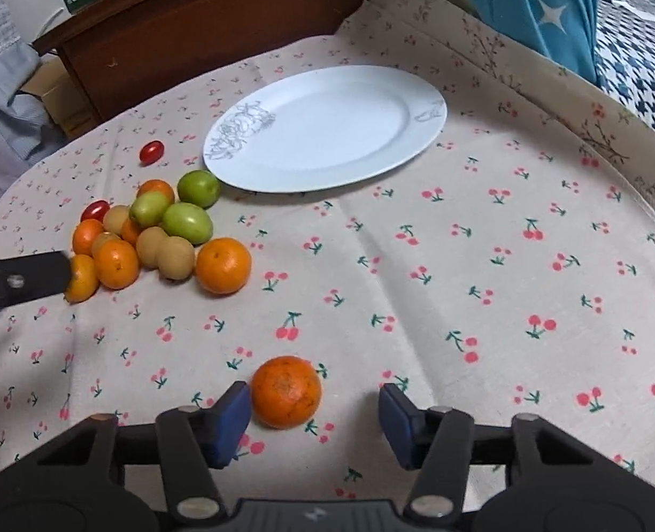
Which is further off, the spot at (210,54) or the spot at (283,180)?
spot at (210,54)
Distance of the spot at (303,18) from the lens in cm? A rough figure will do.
46
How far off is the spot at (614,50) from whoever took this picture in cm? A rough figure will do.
24
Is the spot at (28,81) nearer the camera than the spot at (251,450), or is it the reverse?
spot at (251,450)
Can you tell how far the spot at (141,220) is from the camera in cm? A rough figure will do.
25
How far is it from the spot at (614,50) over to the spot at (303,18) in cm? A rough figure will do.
38
